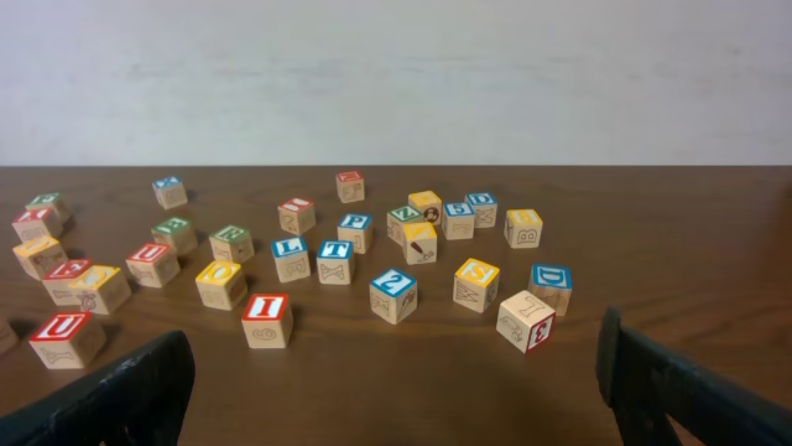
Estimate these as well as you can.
What advance is still needed to bring the fingertips level with the yellow-faced cube at x=477, y=278? Answer in a sentence. Answer: Depth-wise, along the approach, the yellow-faced cube at x=477, y=278 lies in front of the fingers by 8.6 inches.
Give me the depth of the yellow cube at x=418, y=243. Answer in a sentence. Answer: Along the camera's viewing axis, the yellow cube at x=418, y=243 is 15.7 inches out.
How far should you strafe to line up with the yellow-faced cube at x=477, y=278? Answer in a sentence. Answer: Laterally, the yellow-faced cube at x=477, y=278 lies away from the gripper tips by 2.8 inches to the right.
Relative to the gripper, is the yellow cube at x=418, y=243 on the left? (yes/no) Answer: no
